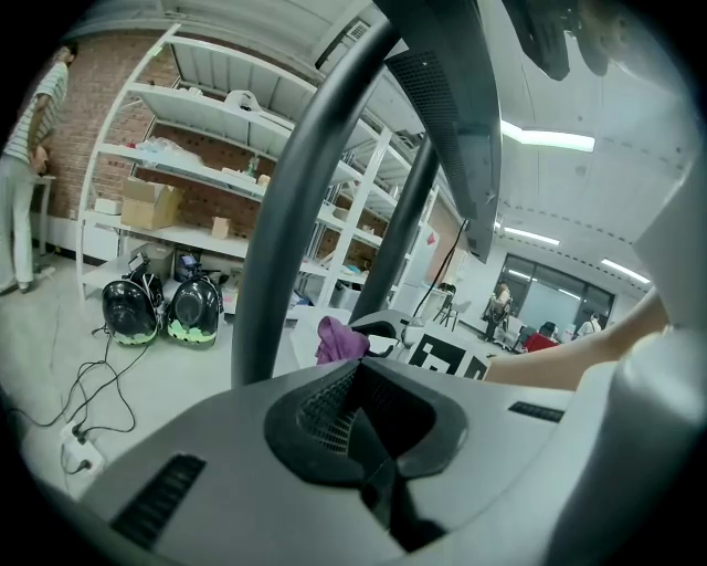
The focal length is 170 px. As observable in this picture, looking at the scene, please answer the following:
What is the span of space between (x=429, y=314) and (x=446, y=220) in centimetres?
211.4

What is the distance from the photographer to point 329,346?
220mm

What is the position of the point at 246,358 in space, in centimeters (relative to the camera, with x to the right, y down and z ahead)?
(-10.7, 7.9, 13.7)

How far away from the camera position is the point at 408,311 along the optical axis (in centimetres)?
245.3

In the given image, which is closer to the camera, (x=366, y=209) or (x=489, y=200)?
(x=489, y=200)

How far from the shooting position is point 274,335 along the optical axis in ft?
0.48

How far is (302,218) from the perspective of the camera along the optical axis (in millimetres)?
126

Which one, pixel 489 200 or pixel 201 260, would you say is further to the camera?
pixel 201 260

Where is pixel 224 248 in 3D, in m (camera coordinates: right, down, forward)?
(-0.841, -0.193, 0.897)

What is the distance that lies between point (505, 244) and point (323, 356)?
18.748 ft

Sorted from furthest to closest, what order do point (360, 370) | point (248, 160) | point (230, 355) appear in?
point (248, 160) > point (230, 355) > point (360, 370)

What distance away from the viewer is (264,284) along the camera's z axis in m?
0.12

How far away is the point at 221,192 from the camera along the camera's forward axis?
3.903 feet

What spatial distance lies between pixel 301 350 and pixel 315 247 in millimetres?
1182

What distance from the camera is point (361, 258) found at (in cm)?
235.4

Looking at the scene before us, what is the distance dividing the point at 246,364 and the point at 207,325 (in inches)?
37.96

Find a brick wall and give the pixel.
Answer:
(201, 144)

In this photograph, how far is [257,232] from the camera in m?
0.12
